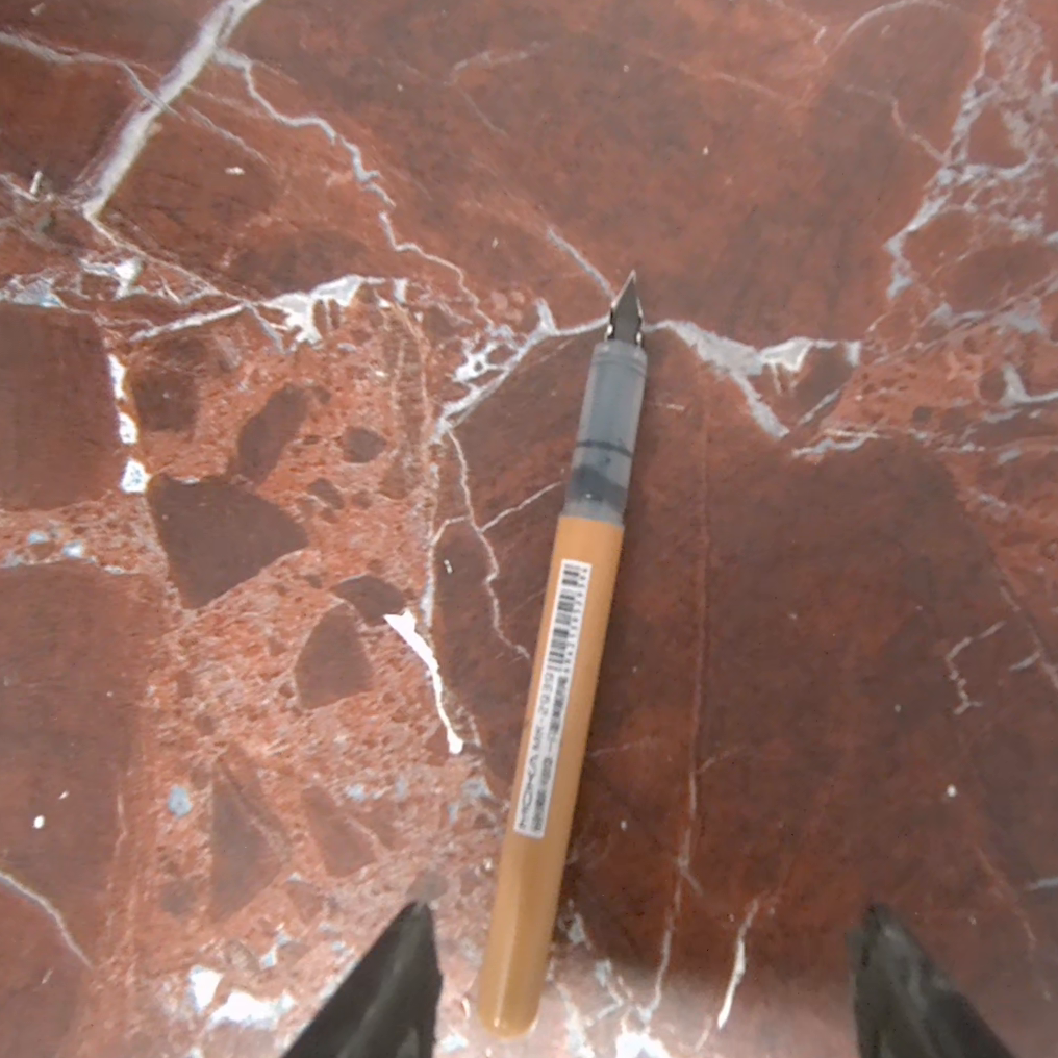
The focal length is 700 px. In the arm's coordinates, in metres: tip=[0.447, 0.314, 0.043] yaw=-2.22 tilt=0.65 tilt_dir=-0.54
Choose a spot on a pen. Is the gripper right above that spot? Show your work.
Pen: pixel (609, 419)
Where the gripper would land: (641, 874)
Offset right in the picture ≈ -0.005 m
Offset up in the picture ≈ 0.074 m
Picture right, in the arm's axes = (cos(yaw), sin(yaw)) = (cos(-2.22), sin(-2.22)) = (-0.605, -0.797)
Picture up, in the arm's axes = (-sin(yaw), cos(yaw)) = (0.797, -0.605)
Move = offset right × picture right + offset up × picture up = -0.005 × (-0.605, -0.797) + 0.074 × (0.797, -0.605) = (0.062, -0.041) m
Target = tip + move = (0.447, 0.314) + (0.062, -0.041) = (0.509, 0.273) m
Length of the move = √(0.062² + (-0.041)²) = 0.074 m
Lined up (within 0.02 m)? 0.074 ≥ 0.02, so no
